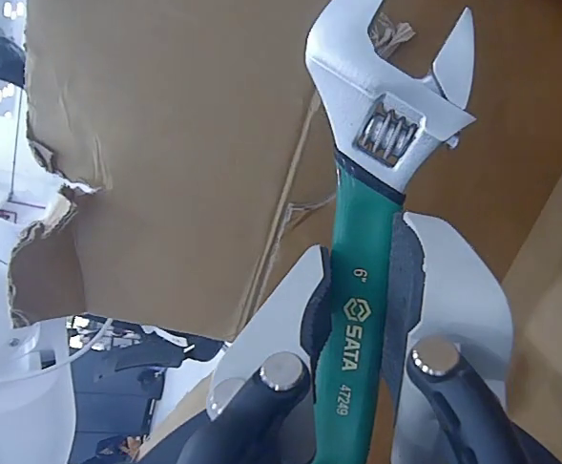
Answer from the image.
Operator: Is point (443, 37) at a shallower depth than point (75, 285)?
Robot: yes
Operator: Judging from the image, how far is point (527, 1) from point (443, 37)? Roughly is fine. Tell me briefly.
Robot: The estimated distance from point (443, 37) to point (527, 1) is 4 cm.
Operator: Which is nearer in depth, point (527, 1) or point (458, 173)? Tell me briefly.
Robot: Weighing point (527, 1) against point (458, 173) for camera distance, the nearer is point (527, 1).
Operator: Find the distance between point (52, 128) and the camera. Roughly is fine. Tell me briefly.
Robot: The range from the camera to point (52, 128) is 22 cm.
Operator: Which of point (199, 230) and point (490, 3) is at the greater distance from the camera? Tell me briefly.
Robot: In this photo, of point (199, 230) and point (490, 3), the more distant one is point (199, 230).
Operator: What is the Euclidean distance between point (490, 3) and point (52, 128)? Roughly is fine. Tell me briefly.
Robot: The distance from point (490, 3) to point (52, 128) is 20 cm.
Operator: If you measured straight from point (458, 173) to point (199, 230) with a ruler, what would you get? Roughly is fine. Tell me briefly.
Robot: The Euclidean distance from point (458, 173) to point (199, 230) measures 13 cm.
